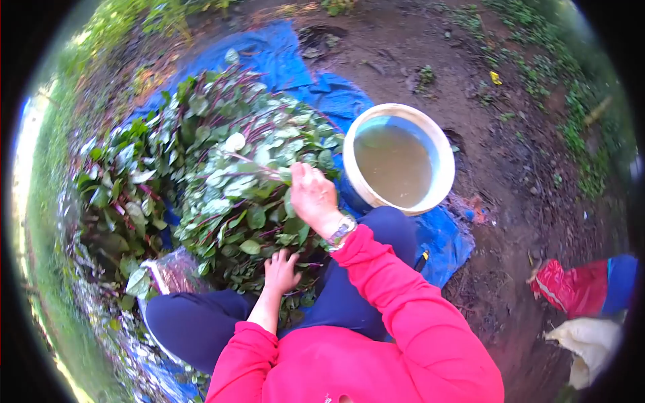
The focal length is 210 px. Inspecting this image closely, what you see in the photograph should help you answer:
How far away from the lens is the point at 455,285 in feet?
2.442

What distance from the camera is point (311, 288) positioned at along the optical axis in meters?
0.676

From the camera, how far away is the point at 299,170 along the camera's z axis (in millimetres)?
363

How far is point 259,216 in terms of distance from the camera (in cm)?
56.3

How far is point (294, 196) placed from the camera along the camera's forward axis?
0.353 m

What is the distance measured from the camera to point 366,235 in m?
0.331

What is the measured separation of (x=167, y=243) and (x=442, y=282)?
113.8 centimetres

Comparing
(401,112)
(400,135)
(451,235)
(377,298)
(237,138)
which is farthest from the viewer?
(451,235)

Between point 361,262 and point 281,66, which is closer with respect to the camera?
point 361,262

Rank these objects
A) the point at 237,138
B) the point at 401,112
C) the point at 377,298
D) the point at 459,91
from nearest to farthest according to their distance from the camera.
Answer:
the point at 377,298, the point at 237,138, the point at 401,112, the point at 459,91

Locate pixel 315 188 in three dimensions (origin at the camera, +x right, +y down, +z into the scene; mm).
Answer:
(-21, -30, 353)

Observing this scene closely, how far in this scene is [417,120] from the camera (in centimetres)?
52.3

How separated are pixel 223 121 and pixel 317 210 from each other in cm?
56.3

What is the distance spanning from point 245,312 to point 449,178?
655mm

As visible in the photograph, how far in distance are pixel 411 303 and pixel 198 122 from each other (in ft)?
2.603

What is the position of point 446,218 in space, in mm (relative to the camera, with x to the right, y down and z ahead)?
(522, 55, 802)

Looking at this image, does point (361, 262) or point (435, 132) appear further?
point (435, 132)

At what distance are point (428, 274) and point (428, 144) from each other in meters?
0.497

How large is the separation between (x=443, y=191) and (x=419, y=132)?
226mm

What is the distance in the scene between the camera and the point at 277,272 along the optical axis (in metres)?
0.519

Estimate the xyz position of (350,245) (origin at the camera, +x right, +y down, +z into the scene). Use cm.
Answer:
(3.6, 6.3, 32.5)

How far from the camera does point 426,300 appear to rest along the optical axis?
10.37 inches

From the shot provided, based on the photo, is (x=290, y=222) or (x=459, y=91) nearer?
(x=290, y=222)
